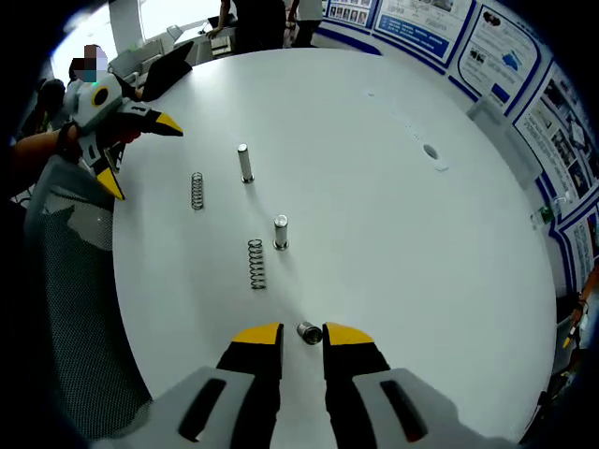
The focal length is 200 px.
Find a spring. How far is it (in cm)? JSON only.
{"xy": [255, 245], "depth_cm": 21.5}
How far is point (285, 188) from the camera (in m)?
0.250
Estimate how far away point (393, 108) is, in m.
0.383
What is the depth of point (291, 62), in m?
0.451
